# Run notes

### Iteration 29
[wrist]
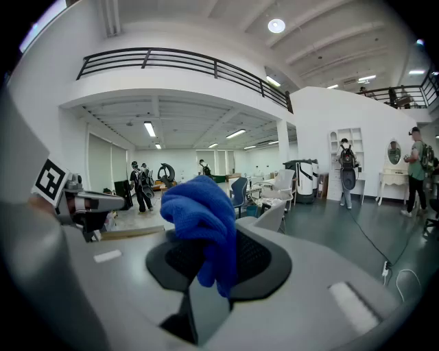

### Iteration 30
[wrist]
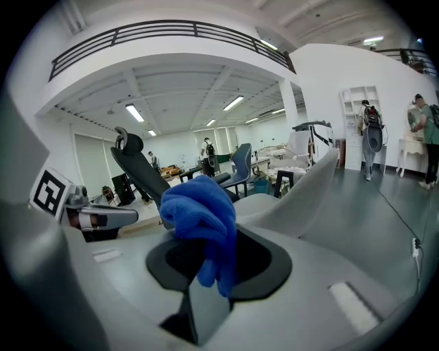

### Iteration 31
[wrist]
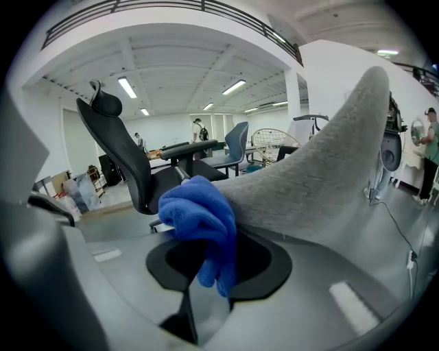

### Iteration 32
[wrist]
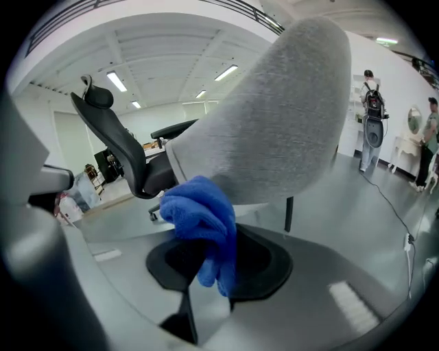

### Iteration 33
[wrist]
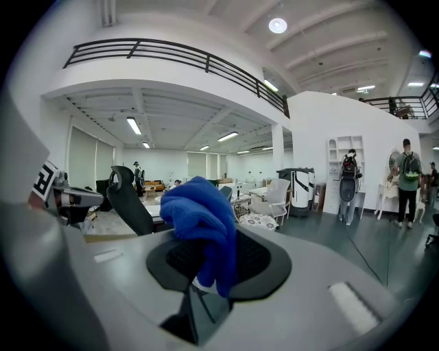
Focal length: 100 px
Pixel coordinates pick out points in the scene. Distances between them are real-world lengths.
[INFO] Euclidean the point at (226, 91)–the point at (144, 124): 2.87 m
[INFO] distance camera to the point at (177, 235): 0.07 m
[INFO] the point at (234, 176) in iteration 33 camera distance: 6.51 m
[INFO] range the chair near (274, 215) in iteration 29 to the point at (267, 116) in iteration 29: 2.85 m
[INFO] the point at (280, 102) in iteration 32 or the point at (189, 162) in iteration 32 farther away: the point at (189, 162) in iteration 32
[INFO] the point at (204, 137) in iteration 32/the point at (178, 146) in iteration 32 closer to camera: the point at (204, 137) in iteration 32
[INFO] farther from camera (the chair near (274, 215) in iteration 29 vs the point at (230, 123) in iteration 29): the point at (230, 123) in iteration 29
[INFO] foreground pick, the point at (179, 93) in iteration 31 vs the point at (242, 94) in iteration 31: the point at (179, 93) in iteration 31
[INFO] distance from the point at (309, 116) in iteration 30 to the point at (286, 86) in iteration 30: 1.12 m
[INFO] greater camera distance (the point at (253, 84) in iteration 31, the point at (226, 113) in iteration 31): the point at (226, 113) in iteration 31
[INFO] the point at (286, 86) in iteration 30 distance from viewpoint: 1.92 m
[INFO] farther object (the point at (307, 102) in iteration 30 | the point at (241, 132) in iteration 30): the point at (241, 132) in iteration 30
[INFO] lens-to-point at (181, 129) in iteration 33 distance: 3.59 m
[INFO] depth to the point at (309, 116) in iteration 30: 2.27 m
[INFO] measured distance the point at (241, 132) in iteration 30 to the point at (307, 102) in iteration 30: 3.95 m
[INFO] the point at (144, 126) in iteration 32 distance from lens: 4.42 m
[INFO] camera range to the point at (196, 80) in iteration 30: 1.91 m
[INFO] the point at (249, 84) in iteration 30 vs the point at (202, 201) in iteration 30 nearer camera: the point at (202, 201) in iteration 30
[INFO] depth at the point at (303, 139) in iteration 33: 2.62 m
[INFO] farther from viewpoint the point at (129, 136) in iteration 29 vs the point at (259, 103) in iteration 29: the point at (129, 136) in iteration 29
